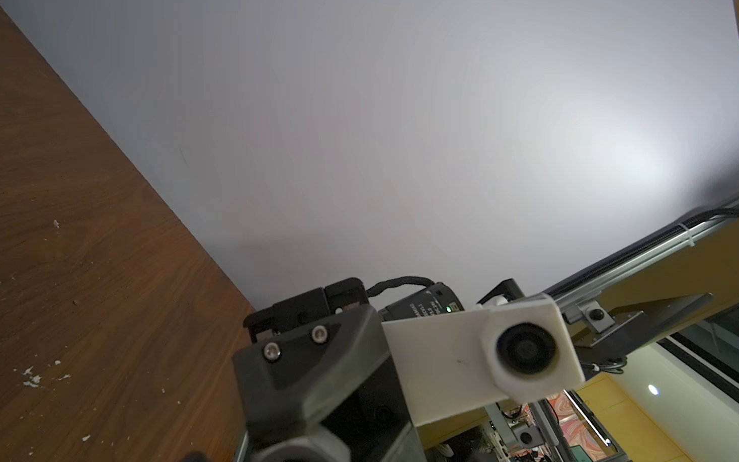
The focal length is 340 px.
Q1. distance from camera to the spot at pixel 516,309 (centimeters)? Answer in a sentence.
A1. The range from the camera to the spot at pixel 516,309 is 14.6 cm.

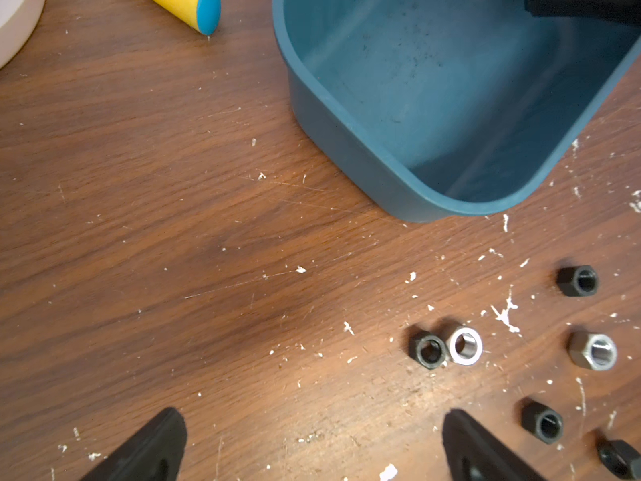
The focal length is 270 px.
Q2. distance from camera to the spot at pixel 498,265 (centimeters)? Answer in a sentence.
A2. The range from the camera to the spot at pixel 498,265 is 20.6 cm.

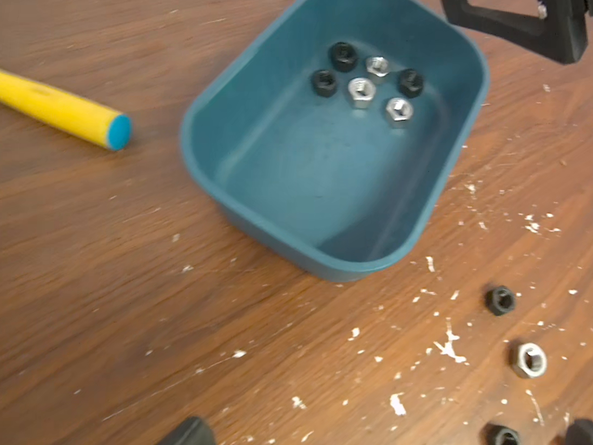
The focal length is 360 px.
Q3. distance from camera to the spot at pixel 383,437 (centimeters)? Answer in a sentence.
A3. The range from the camera to the spot at pixel 383,437 is 24.2 cm.

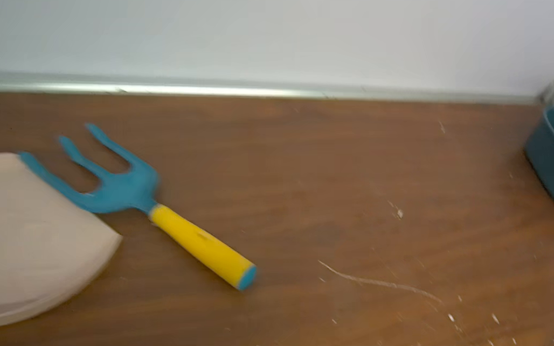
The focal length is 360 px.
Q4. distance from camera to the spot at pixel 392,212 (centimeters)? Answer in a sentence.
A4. The range from the camera to the spot at pixel 392,212 is 41.5 cm.

